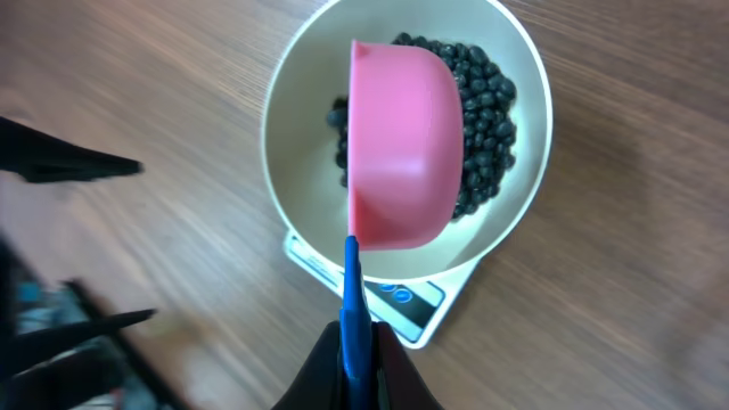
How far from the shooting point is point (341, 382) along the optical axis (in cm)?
6.9

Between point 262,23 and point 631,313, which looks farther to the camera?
point 262,23

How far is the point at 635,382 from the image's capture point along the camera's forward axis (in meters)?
0.245

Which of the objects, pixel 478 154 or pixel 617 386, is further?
pixel 617 386

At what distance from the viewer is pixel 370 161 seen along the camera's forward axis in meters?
0.114

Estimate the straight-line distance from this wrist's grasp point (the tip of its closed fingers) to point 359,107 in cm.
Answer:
6.9

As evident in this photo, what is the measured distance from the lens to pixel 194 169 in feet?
1.360

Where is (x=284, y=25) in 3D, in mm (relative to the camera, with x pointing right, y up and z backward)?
(-73, 170, -350)

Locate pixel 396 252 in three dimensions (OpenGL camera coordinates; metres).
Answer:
(0.023, -0.031, -0.240)

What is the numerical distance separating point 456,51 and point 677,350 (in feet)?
0.776

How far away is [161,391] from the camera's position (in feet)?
1.476

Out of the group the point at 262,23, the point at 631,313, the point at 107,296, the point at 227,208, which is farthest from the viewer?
the point at 107,296

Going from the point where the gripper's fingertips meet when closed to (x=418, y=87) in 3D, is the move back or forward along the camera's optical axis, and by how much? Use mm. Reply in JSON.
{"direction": "forward", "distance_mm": 24}

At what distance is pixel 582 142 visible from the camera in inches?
9.85

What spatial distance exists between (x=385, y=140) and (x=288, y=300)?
28.9 cm

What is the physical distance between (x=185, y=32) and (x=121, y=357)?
0.401m

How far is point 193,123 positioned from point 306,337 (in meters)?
0.263

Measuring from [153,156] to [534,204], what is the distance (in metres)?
0.420

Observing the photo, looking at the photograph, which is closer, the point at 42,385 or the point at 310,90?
the point at 310,90

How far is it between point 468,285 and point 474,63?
0.164m

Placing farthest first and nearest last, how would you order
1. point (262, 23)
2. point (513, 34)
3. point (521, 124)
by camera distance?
point (262, 23), point (521, 124), point (513, 34)

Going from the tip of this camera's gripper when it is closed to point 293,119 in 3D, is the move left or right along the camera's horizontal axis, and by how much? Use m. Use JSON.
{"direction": "left", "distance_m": 0.046}

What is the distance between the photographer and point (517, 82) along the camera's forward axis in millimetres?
201

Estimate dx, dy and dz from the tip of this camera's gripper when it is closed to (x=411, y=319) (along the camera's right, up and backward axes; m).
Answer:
(0.041, -0.056, -0.197)

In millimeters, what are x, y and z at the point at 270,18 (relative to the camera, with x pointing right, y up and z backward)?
(-88, 180, -357)

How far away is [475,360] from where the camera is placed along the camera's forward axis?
291mm

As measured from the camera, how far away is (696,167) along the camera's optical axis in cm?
22.5
